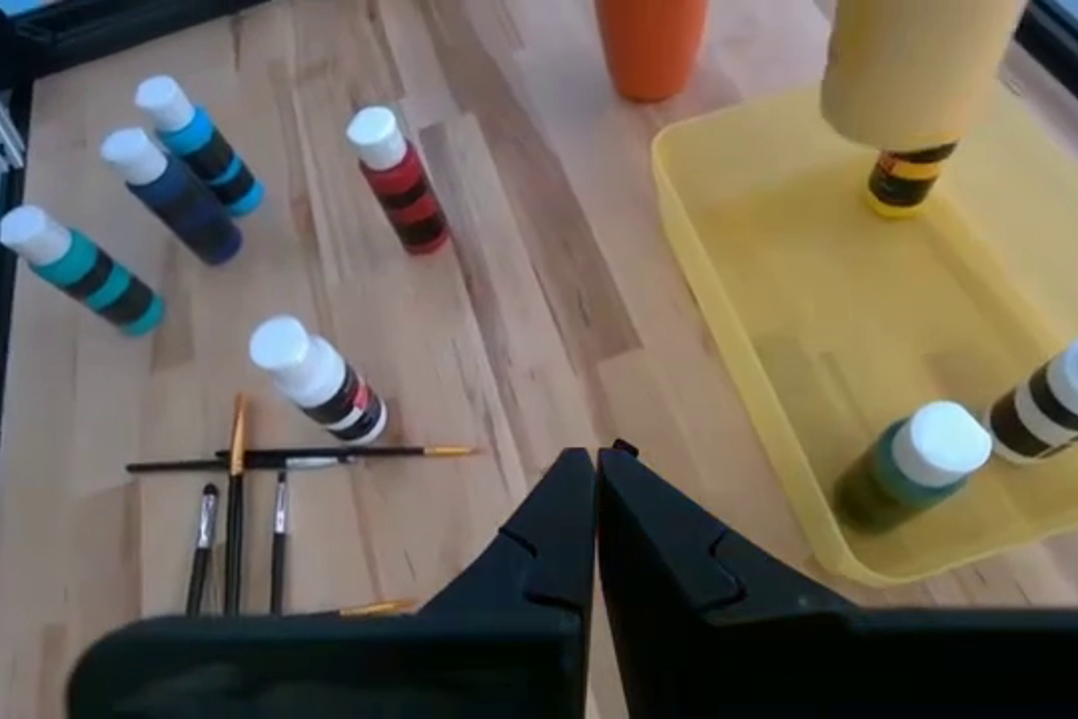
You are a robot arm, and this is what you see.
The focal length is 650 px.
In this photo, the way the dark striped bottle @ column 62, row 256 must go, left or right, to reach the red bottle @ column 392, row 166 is right.
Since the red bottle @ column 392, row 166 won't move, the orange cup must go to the left in the image to meet it.
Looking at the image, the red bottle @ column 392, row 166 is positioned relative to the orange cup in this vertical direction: down.
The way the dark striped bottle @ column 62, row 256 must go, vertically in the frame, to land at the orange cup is up.
